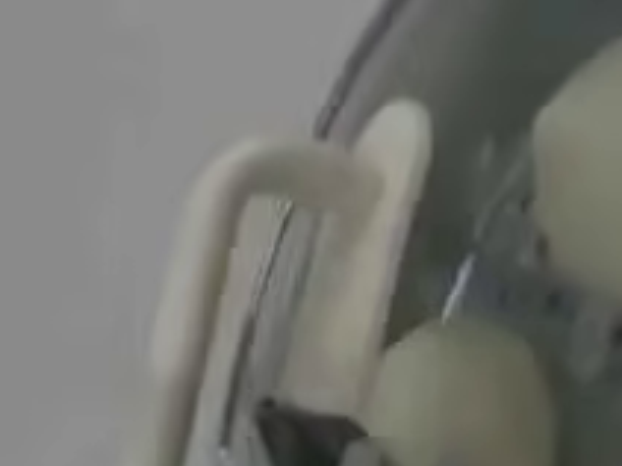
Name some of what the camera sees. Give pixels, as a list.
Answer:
- white lid handle [201,290]

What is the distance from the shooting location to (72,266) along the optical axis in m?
0.581

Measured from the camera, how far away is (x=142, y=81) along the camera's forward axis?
60.9 centimetres

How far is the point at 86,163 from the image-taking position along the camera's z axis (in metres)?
0.590

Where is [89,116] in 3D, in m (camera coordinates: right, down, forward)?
(-0.138, -0.073, 0.594)

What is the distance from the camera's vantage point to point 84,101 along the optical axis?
59.3 cm

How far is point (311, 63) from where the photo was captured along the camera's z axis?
2.141ft

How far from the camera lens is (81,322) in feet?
1.905

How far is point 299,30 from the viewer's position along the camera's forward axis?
0.652 meters

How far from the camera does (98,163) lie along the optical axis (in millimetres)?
593

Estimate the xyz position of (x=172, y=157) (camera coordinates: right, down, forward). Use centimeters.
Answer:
(-8.8, -4.7, 61.2)
